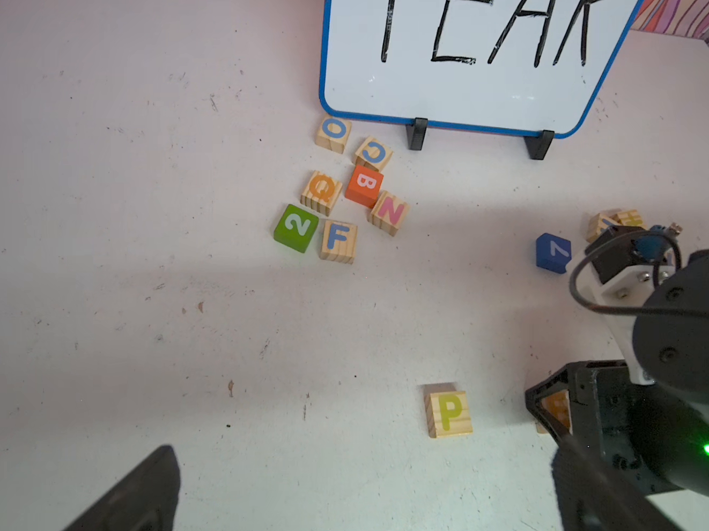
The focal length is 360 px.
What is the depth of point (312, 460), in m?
0.256
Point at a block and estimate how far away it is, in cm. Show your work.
Location: (298, 222)
Opposite edges: (287, 245), (305, 210)
Span in pixels = √((305 − 287)² + (245 − 210)²) = 39 px
True span ≈ 3.3 cm
Depth = focal length × true span ÷ span in pixels = 360 × 3.3 ÷ 39 = 30.5 cm
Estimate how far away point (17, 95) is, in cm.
32.4
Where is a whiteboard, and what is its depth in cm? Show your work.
Location: (412, 57)
Opposite edges: (323, 42), (621, 42)
Span in pixels = 621 − 323 = 298 px
True span ≈ 29.9 cm
Depth = focal length × true span ÷ span in pixels = 360 × 29.9 ÷ 298 = 36.1 cm
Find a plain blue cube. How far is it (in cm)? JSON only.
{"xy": [552, 247], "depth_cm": 35.7}
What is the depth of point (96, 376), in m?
0.250
